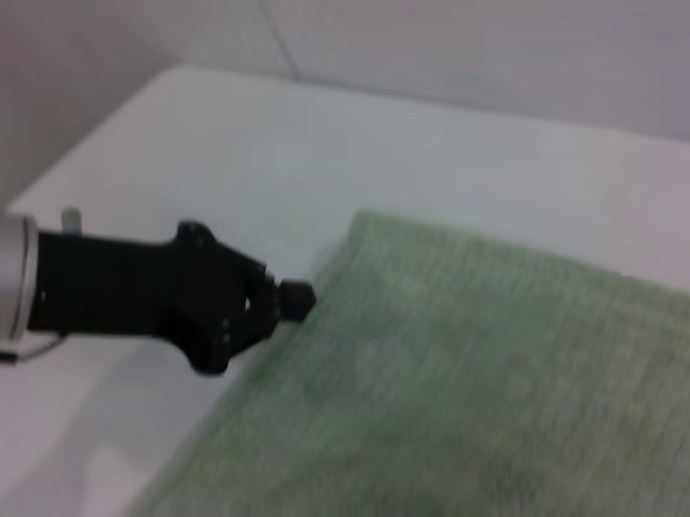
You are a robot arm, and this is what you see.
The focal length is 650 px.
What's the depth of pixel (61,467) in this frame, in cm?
42.0

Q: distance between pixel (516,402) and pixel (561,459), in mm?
37

